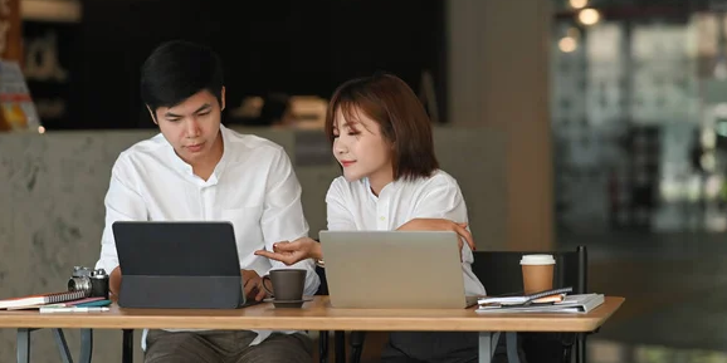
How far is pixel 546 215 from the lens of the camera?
1804 cm

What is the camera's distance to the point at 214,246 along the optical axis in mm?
4394

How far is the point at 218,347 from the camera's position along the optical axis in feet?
16.5

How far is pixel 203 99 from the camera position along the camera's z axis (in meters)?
5.03

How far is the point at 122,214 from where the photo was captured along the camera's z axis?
522 cm

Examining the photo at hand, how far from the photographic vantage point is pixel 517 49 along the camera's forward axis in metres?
17.9

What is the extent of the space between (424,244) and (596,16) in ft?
60.6

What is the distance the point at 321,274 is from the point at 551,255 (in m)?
0.68

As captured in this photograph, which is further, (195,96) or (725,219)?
(725,219)

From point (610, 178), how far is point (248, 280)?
59.2 ft

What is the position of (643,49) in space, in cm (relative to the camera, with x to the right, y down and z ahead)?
(302, -143, 2292)

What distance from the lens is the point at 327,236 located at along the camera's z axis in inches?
168

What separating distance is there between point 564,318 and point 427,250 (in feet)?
1.13

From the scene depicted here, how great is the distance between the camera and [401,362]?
16.4 feet

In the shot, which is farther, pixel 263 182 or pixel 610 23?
pixel 610 23

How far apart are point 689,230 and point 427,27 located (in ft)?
21.3

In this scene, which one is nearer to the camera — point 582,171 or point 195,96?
point 195,96

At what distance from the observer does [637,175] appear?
22.6 m

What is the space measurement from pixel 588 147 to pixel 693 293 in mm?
5661

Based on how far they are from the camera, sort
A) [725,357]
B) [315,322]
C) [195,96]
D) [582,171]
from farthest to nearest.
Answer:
[582,171] → [725,357] → [195,96] → [315,322]

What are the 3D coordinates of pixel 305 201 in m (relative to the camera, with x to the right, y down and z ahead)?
(-0.25, 0.09, 9.01)

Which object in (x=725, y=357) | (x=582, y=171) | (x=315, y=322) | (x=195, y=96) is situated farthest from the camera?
(x=582, y=171)

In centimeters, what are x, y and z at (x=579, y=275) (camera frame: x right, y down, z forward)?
(54, 24, 531)
